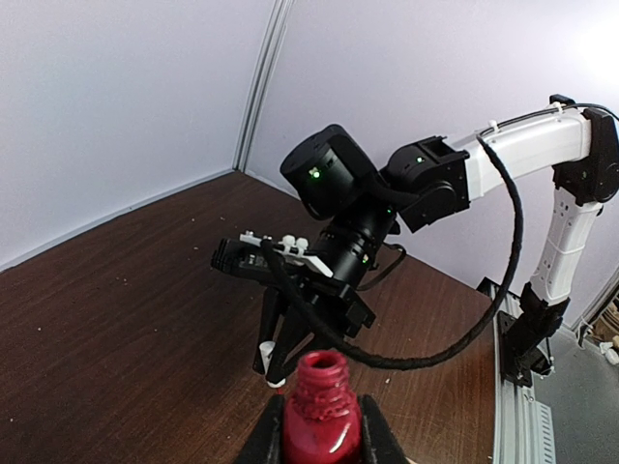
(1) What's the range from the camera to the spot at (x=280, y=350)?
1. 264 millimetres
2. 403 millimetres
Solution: 1.
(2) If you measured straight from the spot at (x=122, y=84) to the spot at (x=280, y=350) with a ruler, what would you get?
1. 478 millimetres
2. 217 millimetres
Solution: 1.
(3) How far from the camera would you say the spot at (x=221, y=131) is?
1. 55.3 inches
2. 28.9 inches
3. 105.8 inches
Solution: 2.
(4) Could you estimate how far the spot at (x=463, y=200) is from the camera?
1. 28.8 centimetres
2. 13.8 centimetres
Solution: 1.
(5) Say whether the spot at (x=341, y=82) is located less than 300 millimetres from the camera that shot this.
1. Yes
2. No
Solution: 2.
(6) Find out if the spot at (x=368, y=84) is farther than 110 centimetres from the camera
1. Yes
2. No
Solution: 2.
